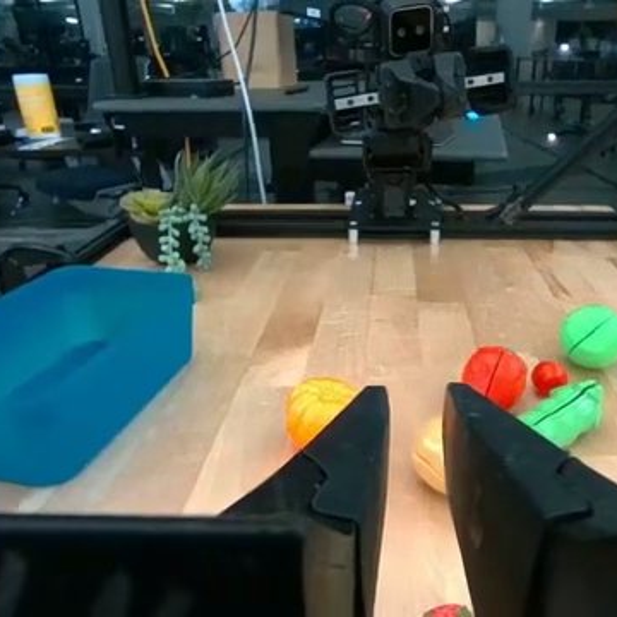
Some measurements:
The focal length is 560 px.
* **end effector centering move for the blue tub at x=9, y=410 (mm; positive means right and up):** (-198, -90)
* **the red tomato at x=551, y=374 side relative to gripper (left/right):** right
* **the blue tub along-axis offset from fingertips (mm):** 157
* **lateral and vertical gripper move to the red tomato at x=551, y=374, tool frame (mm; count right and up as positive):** (120, -120)
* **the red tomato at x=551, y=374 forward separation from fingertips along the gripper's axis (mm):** 262
